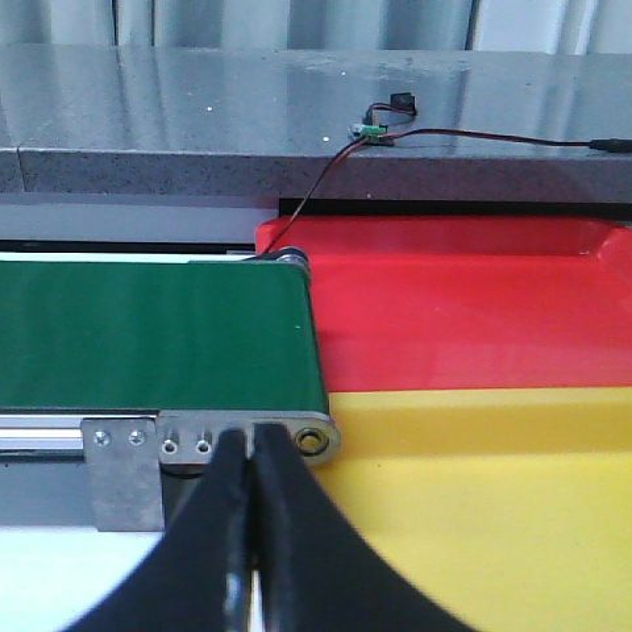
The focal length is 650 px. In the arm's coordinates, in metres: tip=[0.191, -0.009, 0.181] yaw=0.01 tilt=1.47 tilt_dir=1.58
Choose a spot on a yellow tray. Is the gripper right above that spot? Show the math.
Yellow tray: at (519, 503)
Spot straight below the gripper: below the picture
Offset right in the picture: about 0.131 m
Offset up in the picture: about 0.163 m
Picture right, in the arm's axes = (cos(yaw), sin(yaw)) = (cos(0.01), sin(0.01)) = (1.000, 0.010)
Picture up, in the arm's axes = (-sin(yaw), cos(yaw)) = (-0.010, 1.000)
Move = offset right * picture right + offset up * picture up = 0.131 * (1.000, 0.010) + 0.163 * (-0.010, 1.000) = (0.129, 0.164) m
New position = tip + move = (0.191, -0.009) + (0.129, 0.164) = (0.320, 0.155) m
Distance to move = sqrt(0.129^2 + 0.164^2) = 0.209 m
Lined up (within 0.02 m)? 0.209 >= 0.02, so no
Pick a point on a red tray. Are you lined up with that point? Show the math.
Red tray: at (428, 302)
Spot straight below the gripper: below the picture
Offset right in the picture: about 0.136 m
Offset up in the picture: about 0.377 m
Picture right, in the arm's axes = (cos(yaw), sin(yaw)) = (cos(0.01), sin(0.01)) = (1.000, 0.010)
Picture up, in the arm's axes = (-sin(yaw), cos(yaw)) = (-0.010, 1.000)
Move = offset right * picture right + offset up * picture up = 0.136 * (1.000, 0.010) + 0.377 * (-0.010, 1.000) = (0.132, 0.378) m
New position = tip + move = (0.191, -0.009) + (0.132, 0.378) = (0.323, 0.369) m
Distance to move = sqrt(0.132^2 + 0.378^2) = 0.400 m
Lined up (within 0.02 m)? 0.400 >= 0.02, so no
